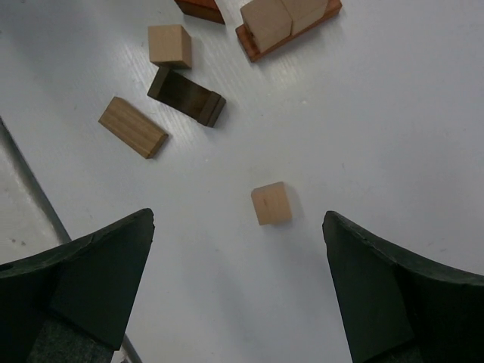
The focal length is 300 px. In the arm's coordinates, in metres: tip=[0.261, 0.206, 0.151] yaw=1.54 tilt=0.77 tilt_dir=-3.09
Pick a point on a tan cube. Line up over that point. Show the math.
Tan cube: pixel (269, 198)
Where the gripper would land: (256, 183)
Gap right in the image ≈ 0.013 m
Gap up in the image ≈ -0.010 m
Image right, in the arm's axes = (cos(yaw), sin(yaw)) = (cos(1.54), sin(1.54)) = (0.031, 1.000)
Image up, in the arm's axes = (-sin(yaw), cos(yaw)) = (-1.000, 0.031)
Move = gap right × image right + gap up × image up = 0.013 × (0.031, 1.000) + (-0.010) × (-1.000, 0.031) = (0.010, 0.013) m
Target = tip + move = (0.261, 0.206) + (0.010, 0.013) = (0.271, 0.219) m
Distance to move = √(0.010² + 0.013²) = 0.016 m
Lined up before the move (within 0.02 m)? 0.016 < 0.02, so yes
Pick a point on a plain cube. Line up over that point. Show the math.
Plain cube: pixel (170, 41)
Where the gripper would land: (256, 183)
Gap right in the image ≈ -0.070 m
Gap up in the image ≈ 0.124 m
Image right, in the arm's axes = (cos(yaw), sin(yaw)) = (cos(1.54), sin(1.54)) = (0.031, 1.000)
Image up, in the arm's axes = (-sin(yaw), cos(yaw)) = (-1.000, 0.031)
Move = gap right × image right + gap up × image up = -0.070 × (0.031, 1.000) + 0.124 × (-1.000, 0.031) = (-0.126, -0.066) m
Target = tip + move = (0.261, 0.206) + (-0.126, -0.066) = (0.135, 0.140) m
Distance to move = √((-0.126)² + (-0.066)²) = 0.142 m
Lined up before the move (within 0.02 m)? 0.142 ≥ 0.02, so no
